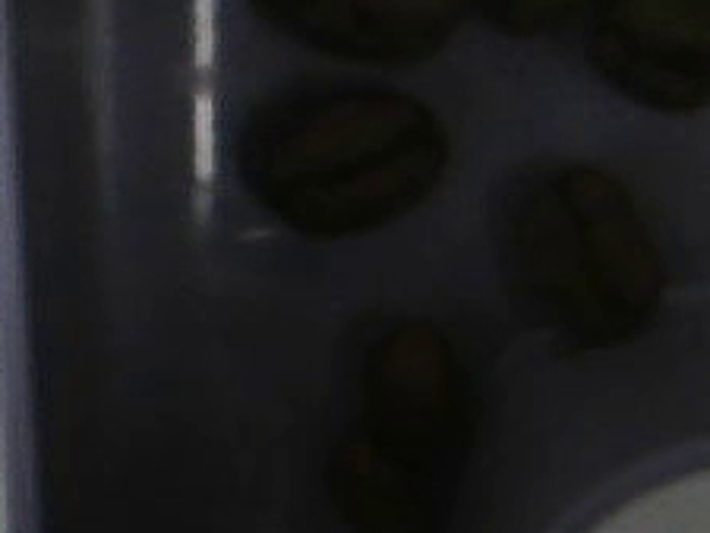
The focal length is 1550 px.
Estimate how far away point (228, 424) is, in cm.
12.2
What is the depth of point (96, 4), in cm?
11.1
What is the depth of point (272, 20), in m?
0.112
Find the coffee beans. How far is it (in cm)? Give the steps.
Location: (342, 149)
Edge pixels: (243, 175), (446, 150)
Span in the image = √((446 − 243)² + (175 − 150)²) = 205 px
Physical span ≈ 1.5 cm
Depth = focal length × physical span ÷ span in the image = 1550 × 1.5 ÷ 205 = 11.3 cm
